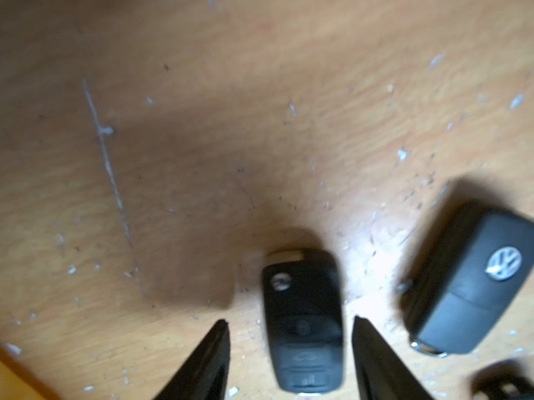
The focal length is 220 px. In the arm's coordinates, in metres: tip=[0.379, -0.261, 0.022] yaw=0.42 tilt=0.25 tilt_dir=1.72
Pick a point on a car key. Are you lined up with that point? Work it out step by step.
Car key: at (303, 312)
Where the gripper would land: (288, 329)
Offset right in the picture ≈ 0.005 m
Offset up in the picture ≈ 0.014 m
Picture right, in the arm's axes = (cos(yaw), sin(yaw)) = (cos(0.42), sin(0.42)) = (0.913, 0.408)
Picture up, in the arm's axes = (-sin(yaw), cos(yaw)) = (-0.408, 0.913)
Move = offset right × picture right + offset up × picture up = 0.005 × (0.913, 0.408) + 0.014 × (-0.408, 0.913) = (-0.001, 0.015) m
Goal = tip + move = (0.379, -0.261) + (-0.001, 0.015) = (0.378, -0.246) m
Length of the move = √((-0.001)² + 0.015²) = 0.015 m
Lined up (within 0.02 m)? 0.015 < 0.02, so yes
